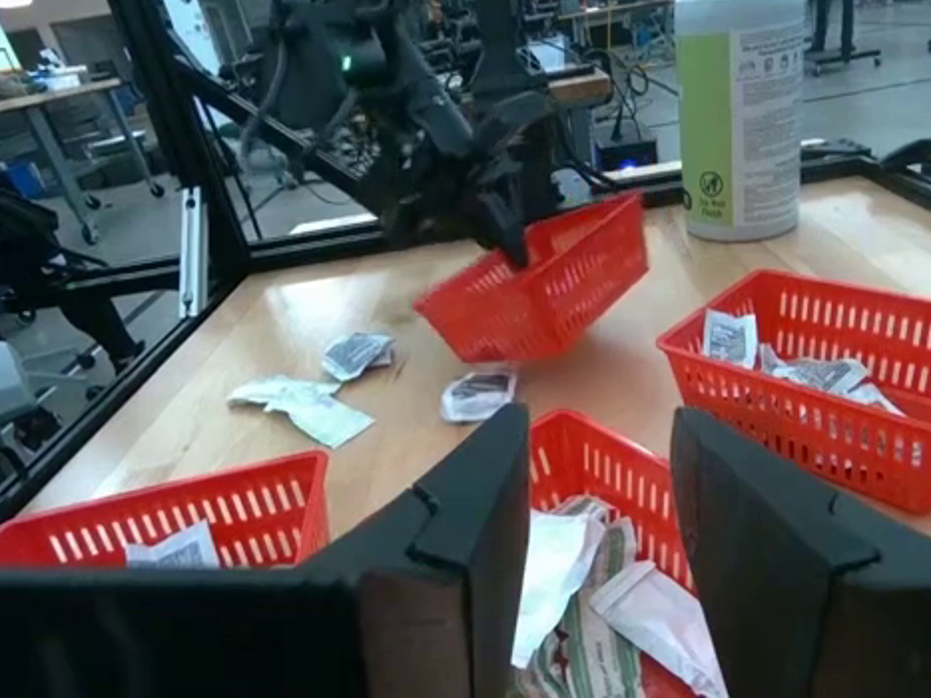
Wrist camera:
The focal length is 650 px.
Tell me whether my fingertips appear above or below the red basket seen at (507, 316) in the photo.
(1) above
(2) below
2
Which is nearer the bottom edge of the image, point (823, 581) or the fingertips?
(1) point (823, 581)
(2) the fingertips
1
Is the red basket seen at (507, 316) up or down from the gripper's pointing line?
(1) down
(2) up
1
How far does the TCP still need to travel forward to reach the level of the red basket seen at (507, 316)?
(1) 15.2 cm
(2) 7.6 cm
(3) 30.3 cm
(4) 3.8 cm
3
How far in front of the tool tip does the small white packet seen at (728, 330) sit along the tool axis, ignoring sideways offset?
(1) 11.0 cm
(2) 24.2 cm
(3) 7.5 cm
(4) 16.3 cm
2
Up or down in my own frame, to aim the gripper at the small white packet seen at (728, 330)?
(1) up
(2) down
2
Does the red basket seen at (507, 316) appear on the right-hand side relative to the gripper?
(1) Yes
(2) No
2
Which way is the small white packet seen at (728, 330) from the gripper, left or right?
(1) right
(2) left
1
